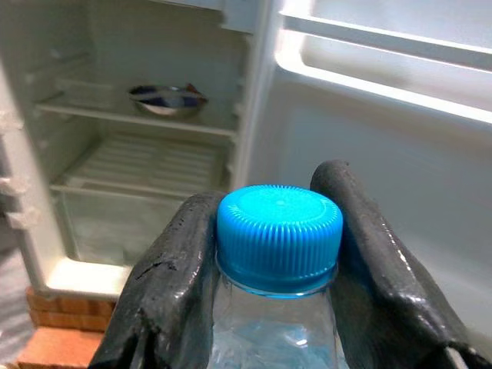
**Question:** Measure the width of the blue ribbed cap @ [279, 232] from the image. Measure in inches. Return JSON.
**Answer:** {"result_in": 1.1}

**Question:** distance the blue ribbed cap @ [279, 232] and the fridge @ [374, 84]
Measure in inches. Return JSON.
**Answer:** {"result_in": 10.2}

**Question:** Need to know the nearer one: the fridge @ [374, 84] or the blue ribbed cap @ [279, 232]. Return JSON.
**Answer:** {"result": "blue ribbed cap"}

